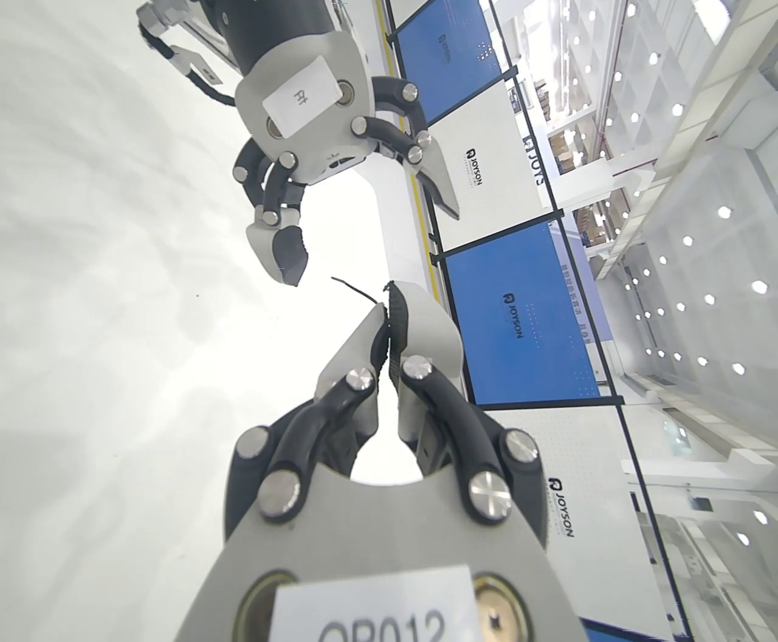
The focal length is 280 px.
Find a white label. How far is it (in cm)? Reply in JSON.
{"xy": [312, 90], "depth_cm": 14.2}
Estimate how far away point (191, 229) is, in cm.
28.4
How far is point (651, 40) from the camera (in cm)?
429.7
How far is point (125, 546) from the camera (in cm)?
19.3
